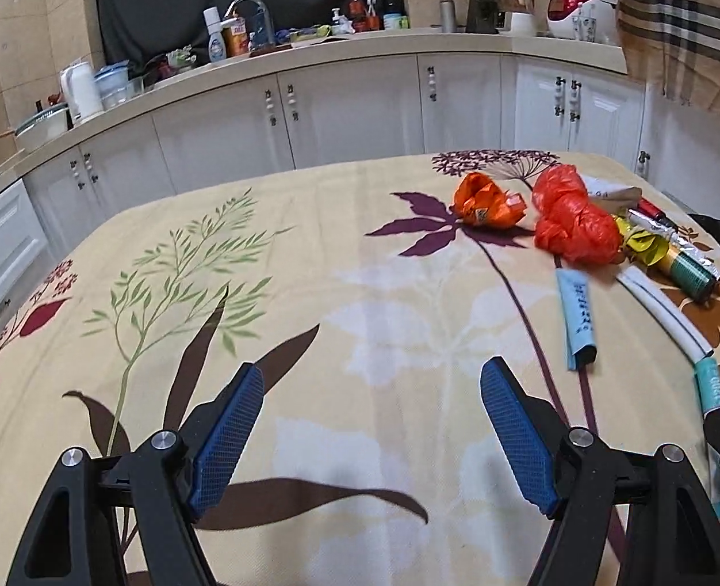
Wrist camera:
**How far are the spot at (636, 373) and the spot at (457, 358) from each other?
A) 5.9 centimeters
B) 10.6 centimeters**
B)

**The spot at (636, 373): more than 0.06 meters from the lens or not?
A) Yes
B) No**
A)

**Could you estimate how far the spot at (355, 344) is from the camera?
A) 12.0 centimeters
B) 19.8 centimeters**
B)

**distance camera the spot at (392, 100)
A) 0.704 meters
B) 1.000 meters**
B)

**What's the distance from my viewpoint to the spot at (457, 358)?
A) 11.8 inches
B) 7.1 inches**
B)

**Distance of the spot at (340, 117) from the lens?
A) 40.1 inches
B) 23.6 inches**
A)

